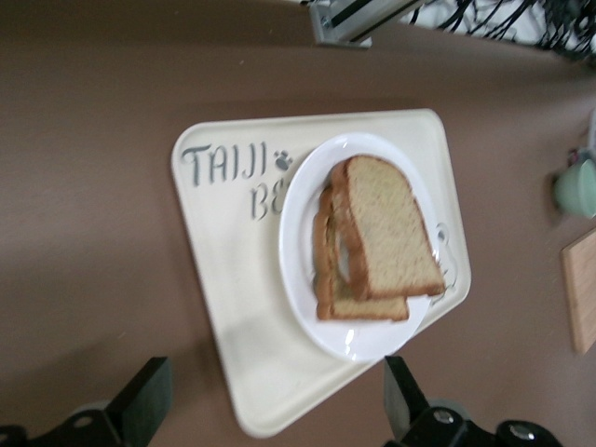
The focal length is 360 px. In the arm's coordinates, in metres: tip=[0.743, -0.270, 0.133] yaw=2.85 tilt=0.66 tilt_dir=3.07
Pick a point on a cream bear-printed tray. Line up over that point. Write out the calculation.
Cream bear-printed tray: at (234, 280)
Where the gripper would land: (180, 318)
Gap right in the image ≈ 0.046 m
Gap up in the image ≈ 0.025 m
Image right, in the arm's axes = (cos(yaw), sin(yaw)) = (cos(2.85), sin(2.85)) = (-0.958, 0.287)
Image up, in the arm's axes = (-sin(yaw), cos(yaw)) = (-0.287, -0.958)
Move = gap right · image right + gap up · image up = 0.046 · (-0.958, 0.287) + 0.025 · (-0.287, -0.958) = (-0.051, -0.011) m
Target = tip + move = (0.743, -0.270) + (-0.051, -0.011) = (0.692, -0.281) m
Length of the move = √((-0.051)² + (-0.011)²) = 0.052 m
Lined up before moving (within 0.02 m)? 0.052 ≥ 0.02, so no
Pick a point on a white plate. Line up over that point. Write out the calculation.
White plate: at (303, 219)
Where the gripper would land: (180, 318)
Gap right in the image ≈ 0.121 m
Gap up in the image ≈ 0.079 m
Image right, in the arm's axes = (cos(yaw), sin(yaw)) = (cos(2.85), sin(2.85)) = (-0.958, 0.287)
Image up, in the arm's axes = (-sin(yaw), cos(yaw)) = (-0.287, -0.958)
Move = gap right · image right + gap up · image up = 0.121 · (-0.958, 0.287) + 0.079 · (-0.287, -0.958) = (-0.139, -0.041) m
Target = tip + move = (0.743, -0.270) + (-0.139, -0.041) = (0.604, -0.311) m
Length of the move = √((-0.139)² + (-0.041)²) = 0.145 m
Lined up before moving (within 0.02 m)? 0.145 ≥ 0.02, so no
